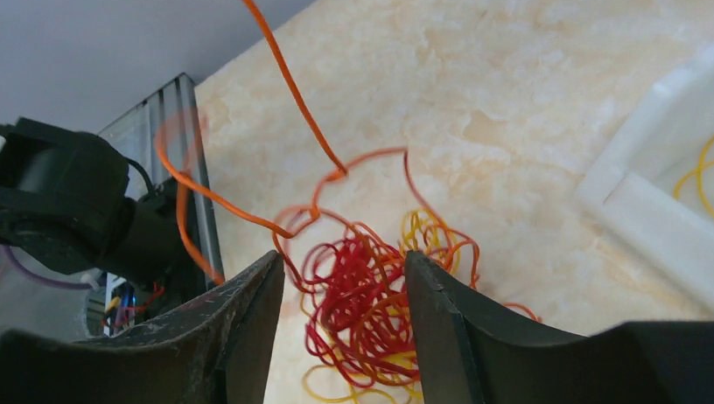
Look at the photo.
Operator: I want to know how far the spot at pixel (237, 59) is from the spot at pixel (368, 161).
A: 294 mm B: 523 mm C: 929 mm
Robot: A
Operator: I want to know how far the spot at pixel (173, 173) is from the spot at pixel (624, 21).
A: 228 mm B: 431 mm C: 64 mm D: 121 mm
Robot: B
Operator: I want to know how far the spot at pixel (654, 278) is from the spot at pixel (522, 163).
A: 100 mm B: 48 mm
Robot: A
